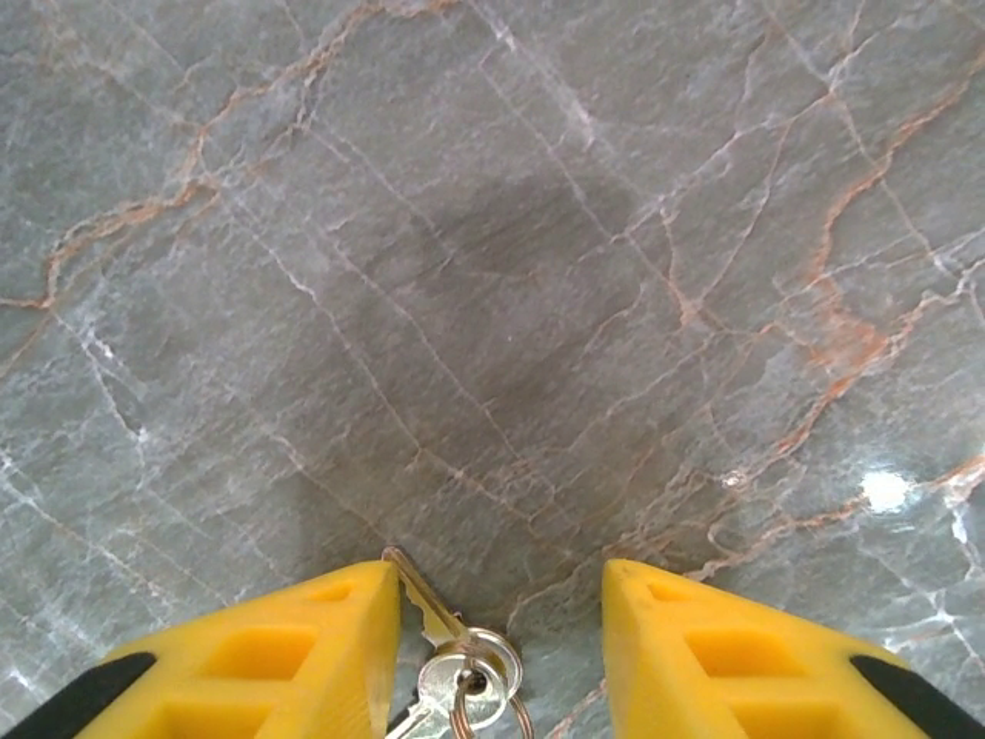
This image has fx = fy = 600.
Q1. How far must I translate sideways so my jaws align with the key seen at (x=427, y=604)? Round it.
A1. 0.01 metres to the left

